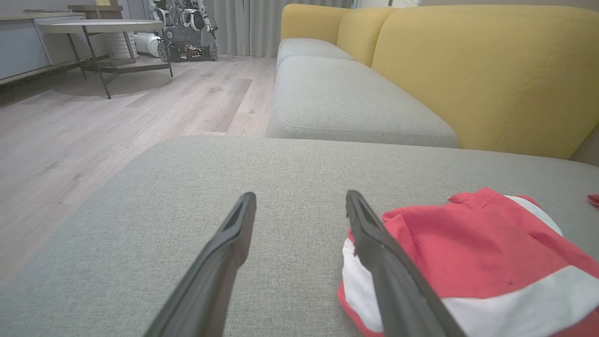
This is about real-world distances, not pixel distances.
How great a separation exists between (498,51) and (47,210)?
1.460 meters

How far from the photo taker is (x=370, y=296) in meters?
0.168

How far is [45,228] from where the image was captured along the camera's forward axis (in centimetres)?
66.9

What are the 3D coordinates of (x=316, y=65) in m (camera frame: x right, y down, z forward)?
(0.089, -0.587, 1.177)

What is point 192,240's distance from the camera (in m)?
0.243

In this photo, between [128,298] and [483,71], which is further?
[483,71]

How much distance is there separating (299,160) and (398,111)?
0.460 metres

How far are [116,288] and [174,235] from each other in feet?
0.222

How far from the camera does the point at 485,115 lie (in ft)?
2.049

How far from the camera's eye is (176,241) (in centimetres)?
24.2

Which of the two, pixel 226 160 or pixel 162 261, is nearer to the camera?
pixel 162 261

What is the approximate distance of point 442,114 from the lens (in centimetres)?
78.6

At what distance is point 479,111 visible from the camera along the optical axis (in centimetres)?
63.9

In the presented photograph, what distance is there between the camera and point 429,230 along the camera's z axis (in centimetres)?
19.8

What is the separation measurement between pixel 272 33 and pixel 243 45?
44.1cm

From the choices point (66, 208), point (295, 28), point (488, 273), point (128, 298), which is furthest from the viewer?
point (295, 28)

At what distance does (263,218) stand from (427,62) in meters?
0.972

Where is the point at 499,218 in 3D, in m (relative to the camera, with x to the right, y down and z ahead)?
(0.160, 0.032, 0.178)

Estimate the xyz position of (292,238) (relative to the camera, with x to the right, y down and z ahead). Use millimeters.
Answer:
(-8, 66, 250)

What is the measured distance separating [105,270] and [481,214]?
13.48 inches

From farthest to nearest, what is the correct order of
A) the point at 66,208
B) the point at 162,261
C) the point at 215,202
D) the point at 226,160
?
the point at 66,208, the point at 226,160, the point at 215,202, the point at 162,261

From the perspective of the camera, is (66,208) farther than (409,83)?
No

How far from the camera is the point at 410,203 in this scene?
305mm
